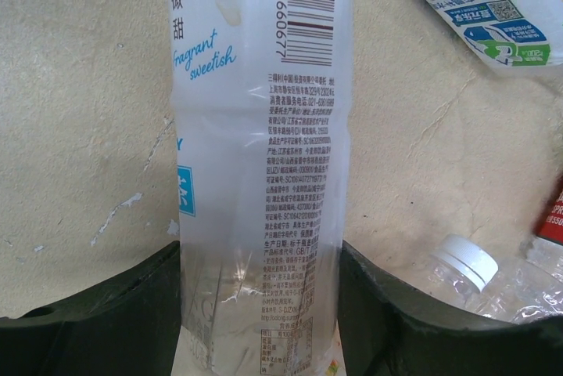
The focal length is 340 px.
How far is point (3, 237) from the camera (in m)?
0.132
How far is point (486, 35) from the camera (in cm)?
15.4
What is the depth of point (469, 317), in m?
0.068
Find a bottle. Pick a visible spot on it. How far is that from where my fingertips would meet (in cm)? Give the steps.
Where the fingertips would meet: at (260, 246), depth ≈ 14.8 cm
Bottle: at (262, 52), depth ≈ 8.8 cm
Forward = object depth − fingertip depth = 8.8 − 14.8 = -6.0 cm
Right of the fingertips ≈ 0.3 cm
Down from the fingertips ≈ -6.0 cm
Total distance = √(forward² + right² + down²) = √((-6.0)² + 0.3² + (-6.0)²) = 8.5 cm
